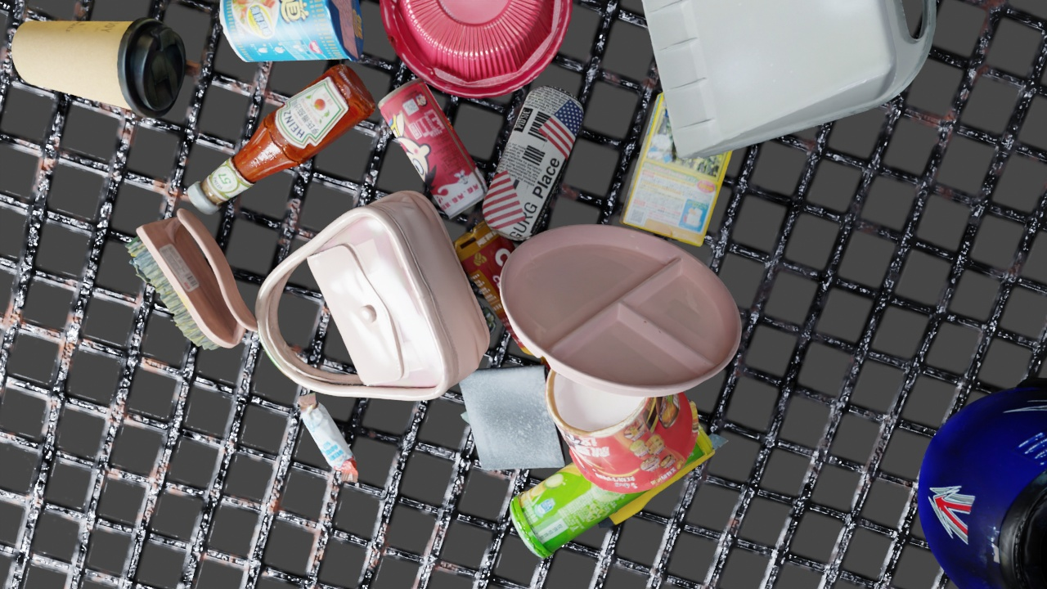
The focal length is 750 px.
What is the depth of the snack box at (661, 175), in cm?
76.9
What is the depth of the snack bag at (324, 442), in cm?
80.0
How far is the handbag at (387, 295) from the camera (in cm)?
75.1
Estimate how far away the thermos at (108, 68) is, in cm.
72.0
